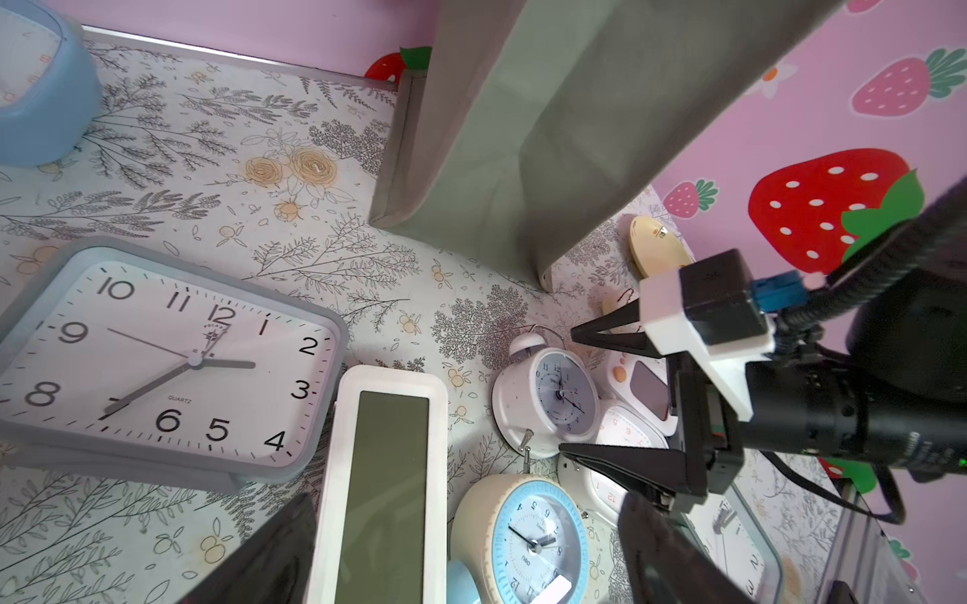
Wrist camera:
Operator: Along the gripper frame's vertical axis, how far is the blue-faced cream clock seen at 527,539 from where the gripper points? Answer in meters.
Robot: The gripper's vertical error to the blue-faced cream clock seen at 527,539, expressed in its own frame, is 0.146 m down.
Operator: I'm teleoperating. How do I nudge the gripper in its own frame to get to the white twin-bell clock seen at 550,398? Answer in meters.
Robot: The TCP reaches the white twin-bell clock seen at 550,398 after a tool-frame translation of 0.063 m to the right, 0.097 m down and 0.154 m forward.
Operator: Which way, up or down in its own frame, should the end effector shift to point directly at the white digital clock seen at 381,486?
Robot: In the tool frame, the vertical direction toward the white digital clock seen at 381,486 is down.
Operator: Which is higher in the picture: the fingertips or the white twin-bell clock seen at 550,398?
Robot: The white twin-bell clock seen at 550,398 is higher in the picture.
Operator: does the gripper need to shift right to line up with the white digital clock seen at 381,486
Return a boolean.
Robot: false
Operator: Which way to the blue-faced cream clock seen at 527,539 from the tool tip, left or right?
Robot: From what I can see, right.
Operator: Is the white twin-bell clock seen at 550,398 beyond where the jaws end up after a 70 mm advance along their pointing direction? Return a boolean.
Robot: true
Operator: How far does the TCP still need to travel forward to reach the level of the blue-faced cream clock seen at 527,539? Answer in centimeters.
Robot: Around 7.8 cm forward.
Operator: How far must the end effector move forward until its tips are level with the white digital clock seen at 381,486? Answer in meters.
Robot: Approx. 0.066 m.
